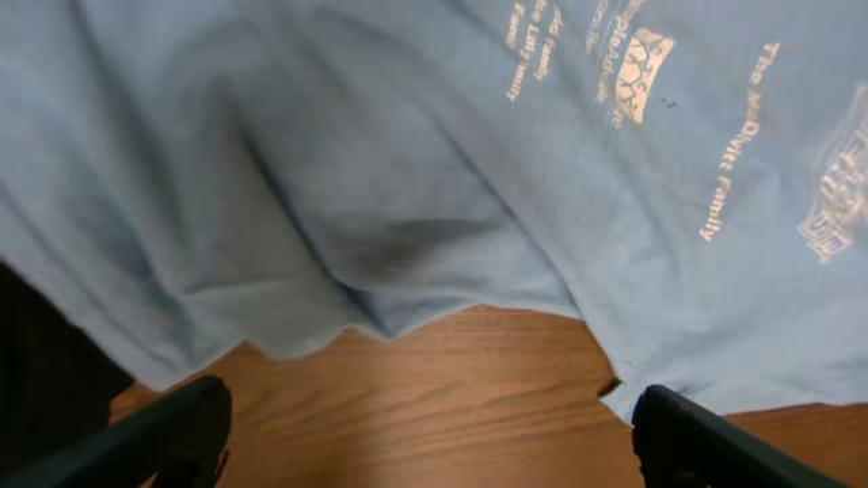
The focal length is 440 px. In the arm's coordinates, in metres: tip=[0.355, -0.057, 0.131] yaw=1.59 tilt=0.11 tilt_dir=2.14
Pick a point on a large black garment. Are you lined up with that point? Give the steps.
Large black garment: pixel (61, 380)
Going straight down, the gripper lands at: (409, 206)
Offset right in the image ≈ -0.187 m
Offset up in the image ≈ -0.091 m
Image right, in the arm's axes = (cos(yaw), sin(yaw)) = (cos(1.59), sin(1.59)) = (-0.019, 1.000)
Image up, in the arm's axes = (-sin(yaw), cos(yaw)) = (-1.000, -0.019)
Move = offset right × image right + offset up × image up = -0.187 × (-0.019, 1.000) + (-0.091) × (-1.000, -0.019) = (0.095, -0.185) m
Target = tip + move = (0.355, -0.057) + (0.095, -0.185) = (0.450, -0.242) m
Length of the move = √(0.095² + (-0.185)²) = 0.208 m
Lined up (within 0.02 m)? 0.208 ≥ 0.02, so no
